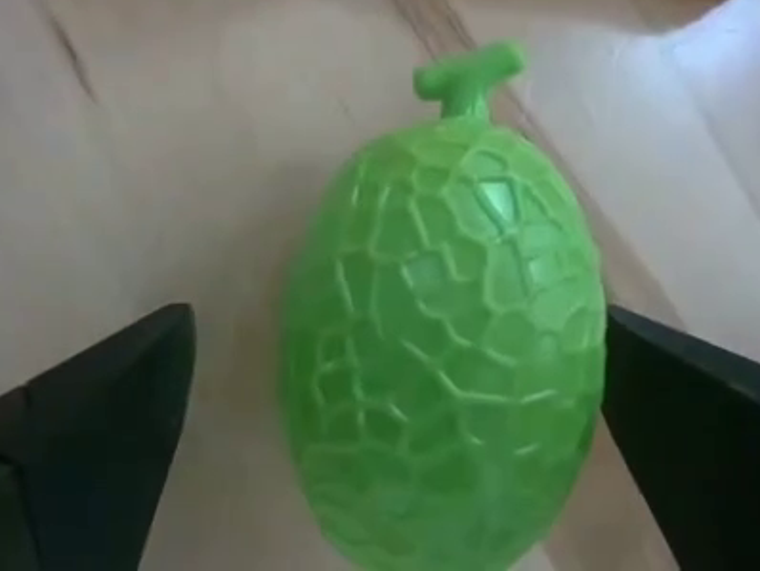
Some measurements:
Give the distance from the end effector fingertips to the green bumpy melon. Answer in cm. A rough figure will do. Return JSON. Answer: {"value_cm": 3}
